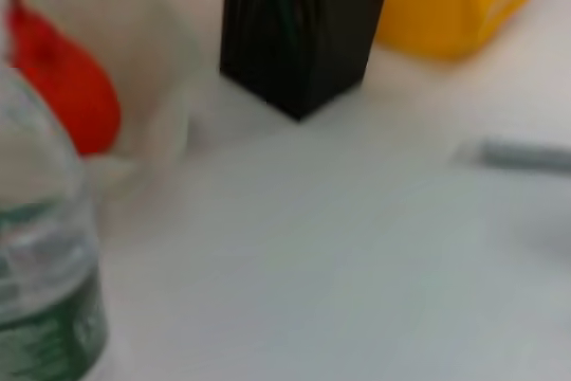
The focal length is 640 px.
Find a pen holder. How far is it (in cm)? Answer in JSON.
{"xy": [297, 48], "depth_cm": 37.6}
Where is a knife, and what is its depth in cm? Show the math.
Position in the image: (567, 158)
Opposite edges: (553, 173), (556, 146)
Size in the image = sqrt((556 - 553)^2 + (173 - 146)^2) = 27 px
True size ≈ 1.8 cm
Distance from the camera = focal length * true size / size in the image = 640 * 1.8 / 27 = 42.7 cm
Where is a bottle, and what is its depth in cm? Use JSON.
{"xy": [39, 307], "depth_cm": 19.3}
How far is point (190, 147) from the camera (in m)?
0.379
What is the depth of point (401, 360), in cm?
30.6
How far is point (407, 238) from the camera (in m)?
0.359
